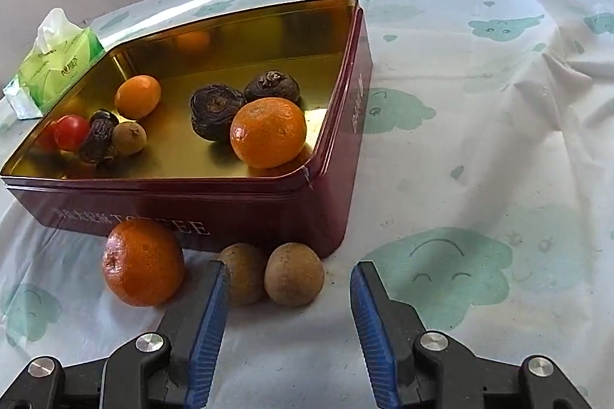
The tomato at pixel (73, 127) and the brown round fruit at pixel (295, 271) differ in depth, and the closer of them is the brown round fruit.
The true width of the brown round fruit at pixel (295, 271) is 23 millimetres.
